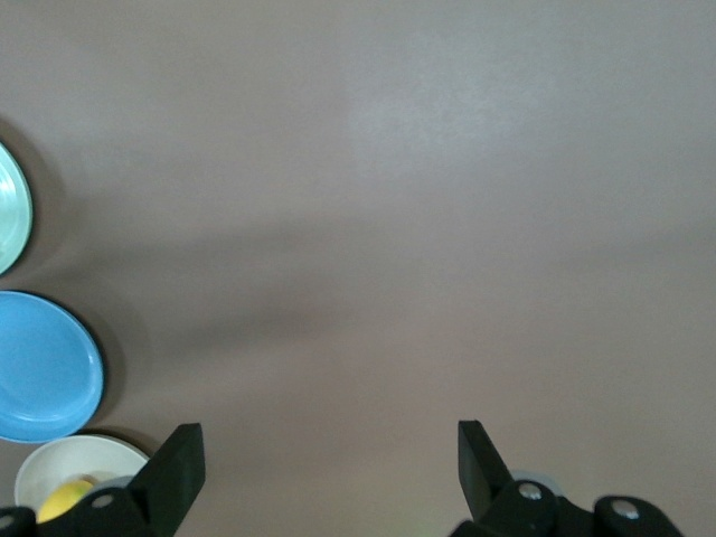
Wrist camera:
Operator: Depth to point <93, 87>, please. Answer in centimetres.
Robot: 45.1
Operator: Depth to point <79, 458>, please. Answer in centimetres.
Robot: 55.6
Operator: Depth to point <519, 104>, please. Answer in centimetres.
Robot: 45.5
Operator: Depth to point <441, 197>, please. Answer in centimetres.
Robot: 48.0
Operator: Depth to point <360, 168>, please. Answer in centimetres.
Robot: 47.2
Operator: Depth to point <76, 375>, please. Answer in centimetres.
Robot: 53.0
